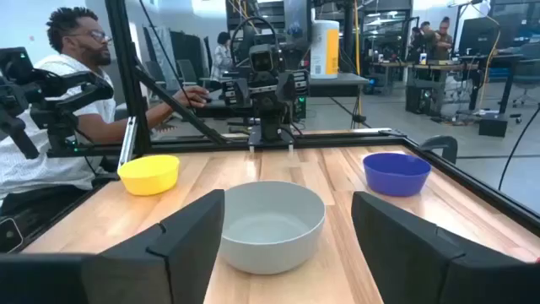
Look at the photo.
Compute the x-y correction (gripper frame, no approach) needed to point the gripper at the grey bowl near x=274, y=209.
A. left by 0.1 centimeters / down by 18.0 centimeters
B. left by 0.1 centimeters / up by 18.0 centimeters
A. left by 0.1 centimeters / down by 18.0 centimeters
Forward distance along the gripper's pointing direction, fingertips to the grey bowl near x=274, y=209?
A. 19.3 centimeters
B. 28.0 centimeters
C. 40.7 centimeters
B. 28.0 centimeters
